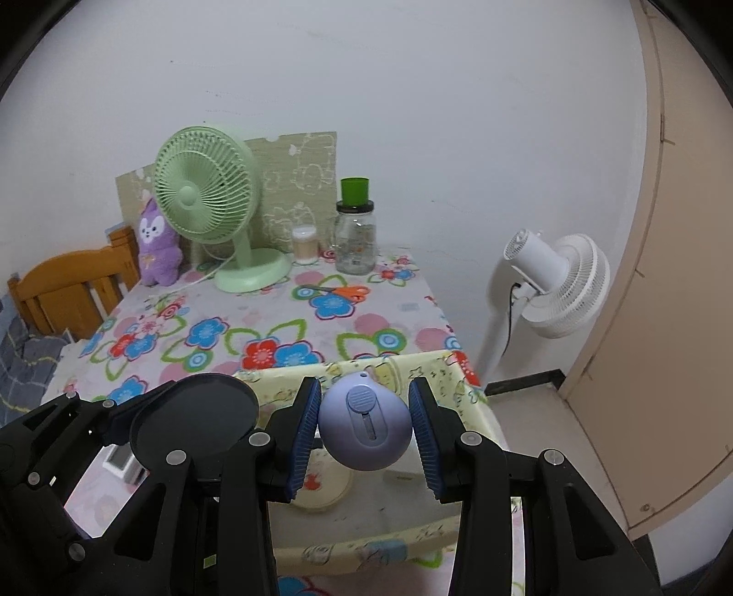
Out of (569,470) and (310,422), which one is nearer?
(569,470)

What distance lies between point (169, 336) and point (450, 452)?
1.594 ft

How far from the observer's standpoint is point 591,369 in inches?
36.19

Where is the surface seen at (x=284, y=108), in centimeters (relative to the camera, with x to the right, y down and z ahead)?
(-16.8, -43.5, 46.5)

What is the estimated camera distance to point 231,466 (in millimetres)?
64

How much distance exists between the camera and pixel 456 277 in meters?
0.757

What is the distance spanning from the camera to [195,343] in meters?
0.389

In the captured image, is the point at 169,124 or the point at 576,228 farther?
the point at 576,228

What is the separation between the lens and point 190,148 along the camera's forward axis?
0.317 meters

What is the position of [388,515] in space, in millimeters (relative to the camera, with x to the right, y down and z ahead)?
(21, 175, 199)

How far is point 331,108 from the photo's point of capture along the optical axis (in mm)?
478

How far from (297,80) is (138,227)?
54.2 centimetres

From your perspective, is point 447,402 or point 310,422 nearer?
point 310,422

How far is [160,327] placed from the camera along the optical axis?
0.420 m

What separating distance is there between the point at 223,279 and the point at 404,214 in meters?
0.434

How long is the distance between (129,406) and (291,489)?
9.8cm

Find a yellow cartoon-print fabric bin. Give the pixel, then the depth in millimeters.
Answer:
(440,367), 245 millimeters

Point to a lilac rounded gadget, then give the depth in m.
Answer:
(364, 427), 0.105 m

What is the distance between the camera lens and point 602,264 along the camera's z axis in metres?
0.463
